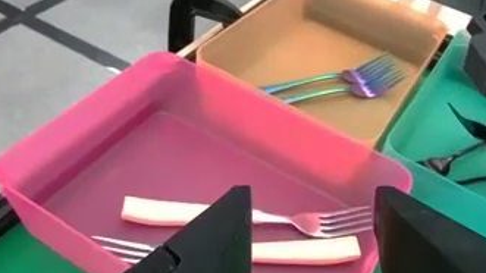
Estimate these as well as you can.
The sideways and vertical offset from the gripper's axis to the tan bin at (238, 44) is 1.9 inches to the left and 1.6 inches down.
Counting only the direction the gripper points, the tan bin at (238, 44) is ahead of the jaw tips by 16.8 inches.
